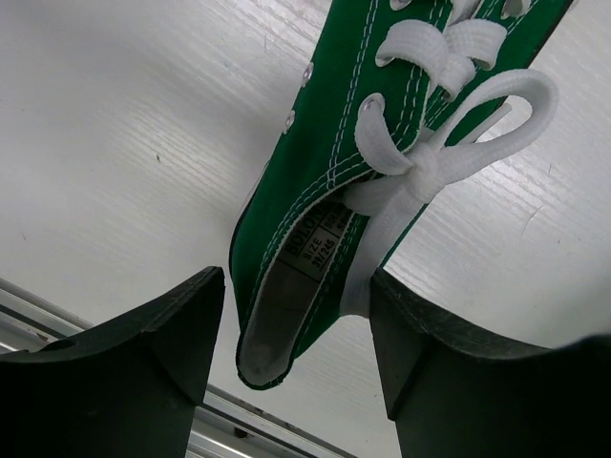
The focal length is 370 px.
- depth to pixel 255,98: 16.9 centimeters
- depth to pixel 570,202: 18.9 centimeters
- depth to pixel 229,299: 20.7 centimeters
